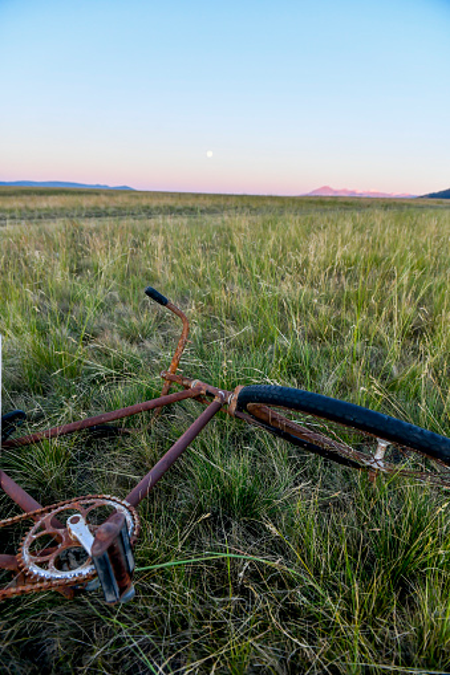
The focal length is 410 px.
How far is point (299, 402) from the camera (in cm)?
108.8
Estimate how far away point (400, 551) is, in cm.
104.5
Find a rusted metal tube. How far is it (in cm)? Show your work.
Location: (173, 454)
Opposite edges: (129, 503), (222, 397)
Size in the image = √((222 - 129)² + (503 - 397)²) = 141 px
Real size ≈ 38.0 cm
Distance from the camera = focal length · real size / size in the image = 410 · 38.0 / 141 = 110.5 cm
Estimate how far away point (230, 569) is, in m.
1.101
